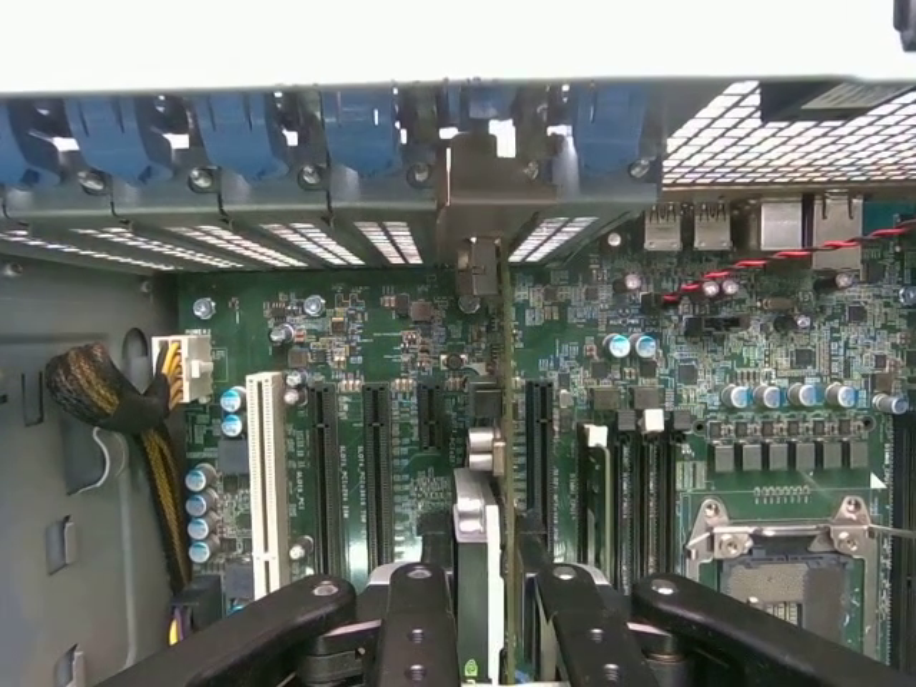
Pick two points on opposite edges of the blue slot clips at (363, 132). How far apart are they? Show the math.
True span ≈ 1.2 cm
Edge pixels: (325, 135), (396, 130)
Span in pixels = sqrt((396 - 325)^2 + (135 - 130)^2) = 71 px
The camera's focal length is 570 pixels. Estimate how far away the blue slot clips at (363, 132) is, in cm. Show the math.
Distance = focal length * true span / span in pixels = 570 * 1.2 / 71 = 9.6 cm
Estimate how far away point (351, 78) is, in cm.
6.4
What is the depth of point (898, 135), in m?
0.13
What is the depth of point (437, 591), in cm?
9.8
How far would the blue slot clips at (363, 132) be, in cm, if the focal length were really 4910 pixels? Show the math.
Distance = focal length * true span / span in pixels = 4910 * 1.2 / 71 = 83.0 cm
